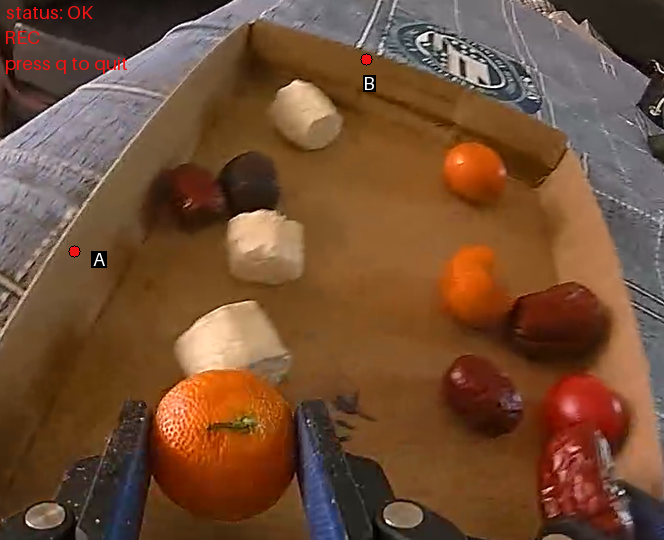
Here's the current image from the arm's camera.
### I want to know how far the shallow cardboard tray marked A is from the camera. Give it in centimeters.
I'd say 14.0 cm.

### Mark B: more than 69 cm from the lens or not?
no

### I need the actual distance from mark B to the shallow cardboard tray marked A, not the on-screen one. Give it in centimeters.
It's about 20.1 cm.

